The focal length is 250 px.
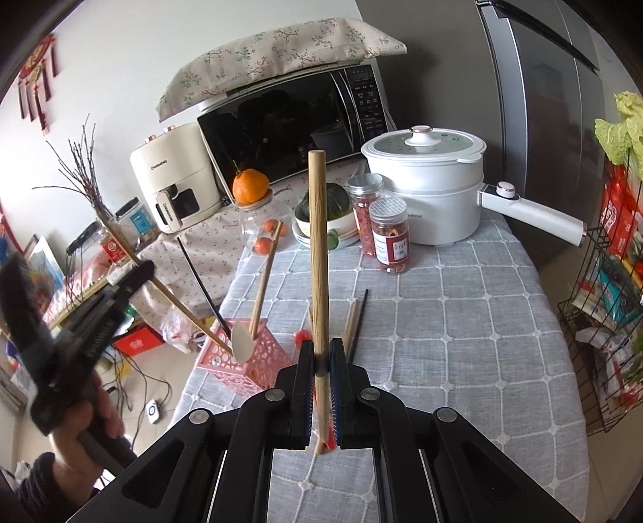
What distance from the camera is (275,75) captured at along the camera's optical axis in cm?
40.3

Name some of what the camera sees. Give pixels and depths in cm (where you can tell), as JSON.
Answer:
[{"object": "white spoon", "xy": [243, 342], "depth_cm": 22.5}, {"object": "desk", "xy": [462, 322], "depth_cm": 30.5}, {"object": "red spoon", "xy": [299, 336]}]

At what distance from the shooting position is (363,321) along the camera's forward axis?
0.360 metres

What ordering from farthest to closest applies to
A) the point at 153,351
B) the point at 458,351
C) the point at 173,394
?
the point at 153,351, the point at 173,394, the point at 458,351

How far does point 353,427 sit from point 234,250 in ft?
2.305

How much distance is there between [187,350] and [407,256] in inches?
32.04

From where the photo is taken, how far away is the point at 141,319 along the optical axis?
0.735 m

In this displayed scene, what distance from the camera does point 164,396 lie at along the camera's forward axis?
708 mm

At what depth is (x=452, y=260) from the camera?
0.388m

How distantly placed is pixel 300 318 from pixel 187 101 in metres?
0.504

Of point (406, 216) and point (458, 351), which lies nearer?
point (458, 351)

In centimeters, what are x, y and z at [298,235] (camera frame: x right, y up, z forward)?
(-5.0, 9.6, 49.8)

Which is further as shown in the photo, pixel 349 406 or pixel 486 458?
pixel 349 406

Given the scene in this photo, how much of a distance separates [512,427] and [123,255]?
0.976 meters

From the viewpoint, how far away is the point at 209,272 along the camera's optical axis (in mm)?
708

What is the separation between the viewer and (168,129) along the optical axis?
498 millimetres

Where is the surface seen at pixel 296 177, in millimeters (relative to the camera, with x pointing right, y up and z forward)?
(-71, 282, 616)

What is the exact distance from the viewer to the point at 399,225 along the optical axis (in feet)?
1.126
